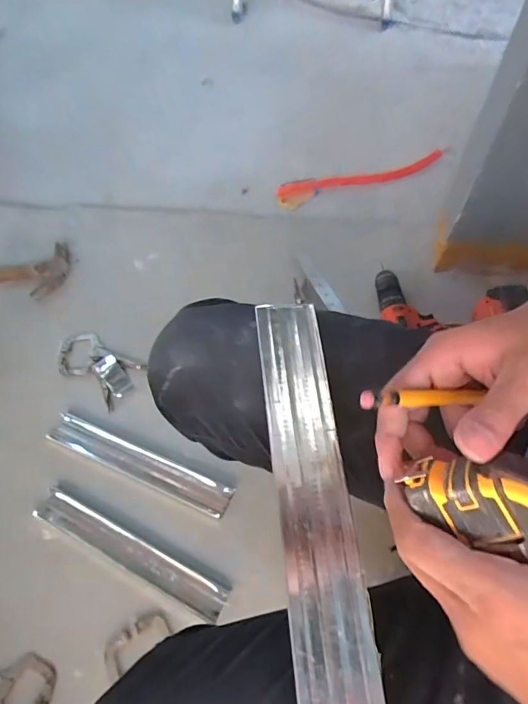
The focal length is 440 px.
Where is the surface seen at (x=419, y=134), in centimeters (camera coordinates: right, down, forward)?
(48.5, -67.7, 137.3)

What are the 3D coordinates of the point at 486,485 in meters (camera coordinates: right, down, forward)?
(0.110, 0.066, 0.218)

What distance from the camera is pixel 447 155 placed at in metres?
1.027

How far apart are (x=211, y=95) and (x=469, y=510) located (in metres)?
1.415

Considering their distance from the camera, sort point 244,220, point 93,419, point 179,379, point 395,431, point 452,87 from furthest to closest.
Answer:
point 452,87
point 244,220
point 93,419
point 179,379
point 395,431

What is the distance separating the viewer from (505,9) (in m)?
1.257

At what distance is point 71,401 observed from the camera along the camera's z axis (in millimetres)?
728

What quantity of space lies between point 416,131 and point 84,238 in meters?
1.068

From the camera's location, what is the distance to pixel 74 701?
54.7cm

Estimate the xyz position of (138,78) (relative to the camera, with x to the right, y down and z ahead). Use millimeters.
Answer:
(-371, -808, 1301)

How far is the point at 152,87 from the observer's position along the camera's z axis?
131.6cm

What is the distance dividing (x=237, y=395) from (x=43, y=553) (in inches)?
18.52

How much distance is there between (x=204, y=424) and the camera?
37.7 cm

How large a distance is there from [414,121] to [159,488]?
1301mm

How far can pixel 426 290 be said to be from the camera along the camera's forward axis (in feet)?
2.753

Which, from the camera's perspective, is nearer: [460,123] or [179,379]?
[179,379]

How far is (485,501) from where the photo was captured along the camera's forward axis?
0.717 feet

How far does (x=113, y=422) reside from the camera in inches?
28.43

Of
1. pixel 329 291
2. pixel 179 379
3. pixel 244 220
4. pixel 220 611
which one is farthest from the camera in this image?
pixel 244 220

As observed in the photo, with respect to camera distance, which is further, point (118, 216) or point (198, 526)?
point (118, 216)

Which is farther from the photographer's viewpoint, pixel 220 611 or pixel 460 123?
pixel 460 123

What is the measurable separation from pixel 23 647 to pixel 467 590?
0.624 meters

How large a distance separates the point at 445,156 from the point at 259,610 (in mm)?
1010
